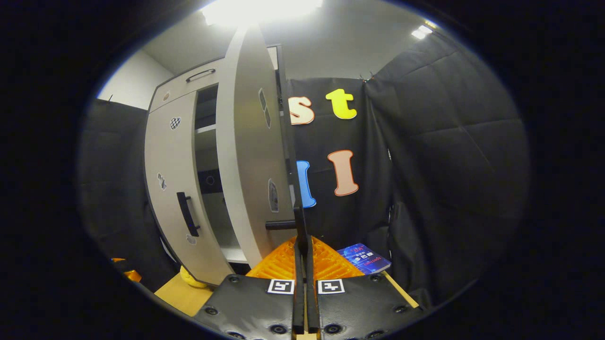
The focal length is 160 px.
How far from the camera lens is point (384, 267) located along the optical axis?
0.462 meters

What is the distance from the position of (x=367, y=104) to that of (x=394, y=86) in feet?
1.084

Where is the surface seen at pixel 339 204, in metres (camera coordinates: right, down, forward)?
(0.229, 0.230, 0.938)

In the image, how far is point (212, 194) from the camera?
22.42 inches

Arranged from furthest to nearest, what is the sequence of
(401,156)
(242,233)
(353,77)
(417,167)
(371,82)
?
(353,77), (371,82), (401,156), (417,167), (242,233)

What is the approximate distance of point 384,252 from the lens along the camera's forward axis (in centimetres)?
85.5

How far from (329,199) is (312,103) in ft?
2.386

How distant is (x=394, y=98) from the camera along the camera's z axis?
2.234ft

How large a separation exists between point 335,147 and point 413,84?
665mm

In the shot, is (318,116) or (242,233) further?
(318,116)

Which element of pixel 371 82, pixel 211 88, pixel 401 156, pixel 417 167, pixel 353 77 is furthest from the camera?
pixel 353 77

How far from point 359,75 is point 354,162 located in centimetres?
88.8

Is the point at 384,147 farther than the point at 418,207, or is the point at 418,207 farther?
the point at 384,147

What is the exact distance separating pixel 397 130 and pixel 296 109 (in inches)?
25.28

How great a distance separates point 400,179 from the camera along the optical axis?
81.9cm

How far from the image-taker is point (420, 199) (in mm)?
640

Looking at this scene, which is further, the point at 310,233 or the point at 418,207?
the point at 310,233

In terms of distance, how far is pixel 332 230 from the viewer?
0.937 m

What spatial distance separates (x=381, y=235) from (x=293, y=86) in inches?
53.16

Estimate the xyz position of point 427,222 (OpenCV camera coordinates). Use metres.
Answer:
(0.677, 0.304, 0.582)

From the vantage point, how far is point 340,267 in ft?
0.267

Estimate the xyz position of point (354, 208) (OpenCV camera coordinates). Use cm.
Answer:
(34.8, 27.6, 96.4)

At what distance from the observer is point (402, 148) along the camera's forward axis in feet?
2.417
